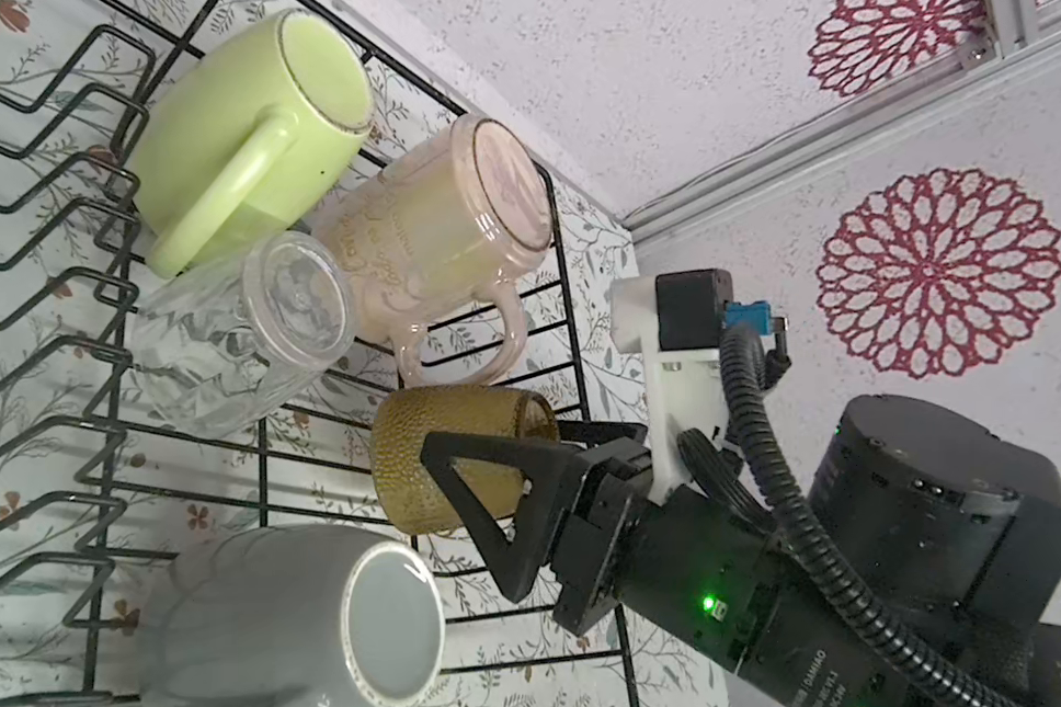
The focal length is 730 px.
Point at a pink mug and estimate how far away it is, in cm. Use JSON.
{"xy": [435, 236], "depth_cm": 37.0}
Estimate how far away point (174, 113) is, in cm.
31.7
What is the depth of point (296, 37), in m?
0.302
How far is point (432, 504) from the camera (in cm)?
37.3
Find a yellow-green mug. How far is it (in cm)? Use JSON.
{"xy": [253, 135], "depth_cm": 29.6}
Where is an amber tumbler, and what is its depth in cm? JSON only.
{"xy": [472, 409], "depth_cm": 36.8}
